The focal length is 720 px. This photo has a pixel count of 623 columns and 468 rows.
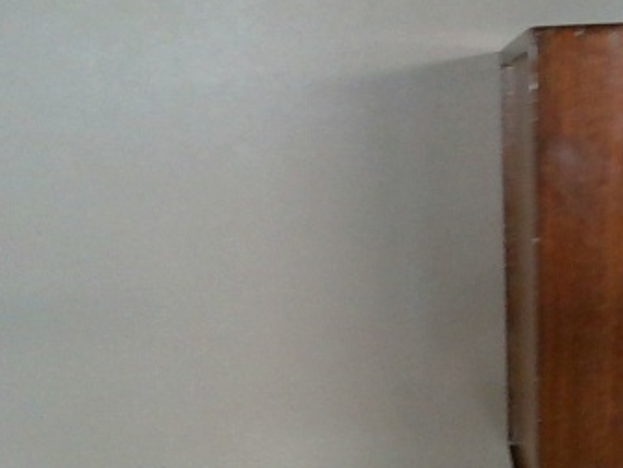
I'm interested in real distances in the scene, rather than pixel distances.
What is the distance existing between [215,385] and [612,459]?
0.371 metres

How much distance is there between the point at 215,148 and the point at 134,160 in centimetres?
7.1

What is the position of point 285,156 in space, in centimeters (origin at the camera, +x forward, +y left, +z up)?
(61.0, 2.0, 6.5)

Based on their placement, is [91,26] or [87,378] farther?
[87,378]

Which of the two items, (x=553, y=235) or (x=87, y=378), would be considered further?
(x=87, y=378)

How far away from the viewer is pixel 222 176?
0.623 meters

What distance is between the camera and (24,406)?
0.695 metres

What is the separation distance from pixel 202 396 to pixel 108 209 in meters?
0.183

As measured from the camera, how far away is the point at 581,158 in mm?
365

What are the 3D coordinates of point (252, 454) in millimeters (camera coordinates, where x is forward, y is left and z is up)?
(665, 52, -200)

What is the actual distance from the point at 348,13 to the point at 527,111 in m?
0.237

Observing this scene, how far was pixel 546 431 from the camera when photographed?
0.395m

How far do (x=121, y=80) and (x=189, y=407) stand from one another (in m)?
0.291

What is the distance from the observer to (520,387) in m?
0.507

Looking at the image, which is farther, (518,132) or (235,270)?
(235,270)

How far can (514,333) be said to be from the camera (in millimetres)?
526

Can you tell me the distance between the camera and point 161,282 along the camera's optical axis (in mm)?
650

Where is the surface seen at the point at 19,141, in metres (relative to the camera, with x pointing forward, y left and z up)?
(0.649, 0.243, 0.078)

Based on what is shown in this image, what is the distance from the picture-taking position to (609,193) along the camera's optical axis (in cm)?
36.6

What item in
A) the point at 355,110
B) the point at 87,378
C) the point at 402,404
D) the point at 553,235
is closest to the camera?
the point at 553,235

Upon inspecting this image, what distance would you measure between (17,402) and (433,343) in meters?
0.383

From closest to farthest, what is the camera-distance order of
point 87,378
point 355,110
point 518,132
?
point 518,132
point 355,110
point 87,378

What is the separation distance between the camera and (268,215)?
24.49 inches
